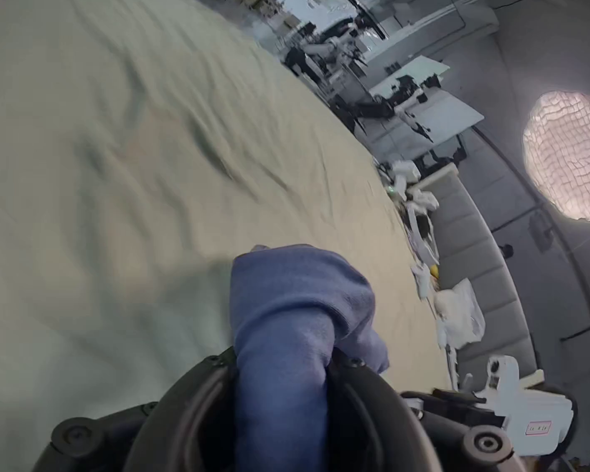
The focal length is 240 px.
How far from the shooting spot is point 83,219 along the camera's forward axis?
0.381 ft

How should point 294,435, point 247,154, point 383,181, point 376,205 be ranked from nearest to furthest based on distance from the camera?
point 294,435
point 247,154
point 376,205
point 383,181

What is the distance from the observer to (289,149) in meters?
0.399

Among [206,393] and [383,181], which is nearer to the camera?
[206,393]

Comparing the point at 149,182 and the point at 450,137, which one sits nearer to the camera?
the point at 149,182

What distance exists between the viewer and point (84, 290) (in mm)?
101

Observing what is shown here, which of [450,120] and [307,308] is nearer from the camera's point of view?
[307,308]

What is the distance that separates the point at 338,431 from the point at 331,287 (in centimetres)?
6.7

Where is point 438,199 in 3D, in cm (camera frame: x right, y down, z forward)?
(79.2, -20.9, 114.8)

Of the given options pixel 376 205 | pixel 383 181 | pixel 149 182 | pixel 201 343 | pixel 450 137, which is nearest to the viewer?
pixel 201 343

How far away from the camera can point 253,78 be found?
45.7cm

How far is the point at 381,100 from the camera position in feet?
7.842

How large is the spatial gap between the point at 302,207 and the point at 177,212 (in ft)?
0.637

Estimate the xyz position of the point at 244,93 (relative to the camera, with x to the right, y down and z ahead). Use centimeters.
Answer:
(-8.9, -26.2, 37.9)

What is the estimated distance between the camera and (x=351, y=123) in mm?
2464

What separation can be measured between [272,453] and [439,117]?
362.3cm

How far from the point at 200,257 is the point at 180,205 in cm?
4.8

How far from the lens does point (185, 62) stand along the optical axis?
0.287 meters

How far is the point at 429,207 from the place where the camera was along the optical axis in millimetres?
1092

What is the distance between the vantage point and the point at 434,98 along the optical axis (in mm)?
2872

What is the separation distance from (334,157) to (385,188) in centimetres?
49.7

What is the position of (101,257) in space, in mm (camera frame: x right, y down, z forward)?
(-123, 12, 117)

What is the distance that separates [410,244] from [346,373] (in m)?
0.886
